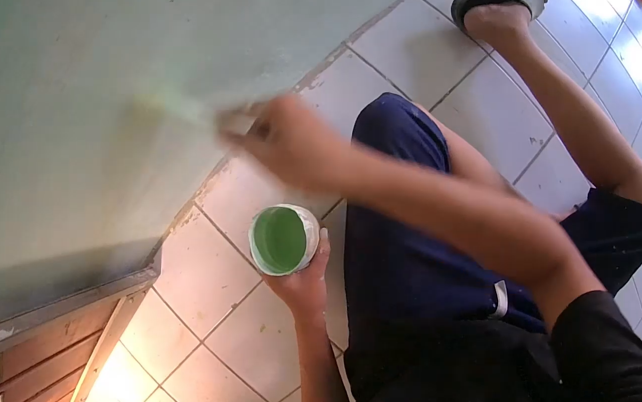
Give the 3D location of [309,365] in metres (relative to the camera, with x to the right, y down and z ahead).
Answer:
(-0.019, 0.251, 0.422)

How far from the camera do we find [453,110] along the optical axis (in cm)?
54.0

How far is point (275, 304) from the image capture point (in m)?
0.57

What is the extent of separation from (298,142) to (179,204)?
1.364ft

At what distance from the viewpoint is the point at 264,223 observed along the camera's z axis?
0.43 meters

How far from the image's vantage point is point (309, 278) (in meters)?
0.42

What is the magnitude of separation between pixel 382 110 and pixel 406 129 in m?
0.04

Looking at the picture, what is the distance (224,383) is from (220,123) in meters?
0.56

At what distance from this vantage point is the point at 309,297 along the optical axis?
0.42m

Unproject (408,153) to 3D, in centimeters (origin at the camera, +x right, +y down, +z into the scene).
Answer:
(11.6, -6.4, 39.4)

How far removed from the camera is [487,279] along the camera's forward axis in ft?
1.29

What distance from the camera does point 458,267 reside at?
0.39m

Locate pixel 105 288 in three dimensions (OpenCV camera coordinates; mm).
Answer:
(-393, 147, 439)

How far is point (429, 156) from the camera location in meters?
0.40

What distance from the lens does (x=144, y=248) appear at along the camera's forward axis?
0.55 meters

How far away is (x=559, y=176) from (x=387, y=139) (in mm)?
422
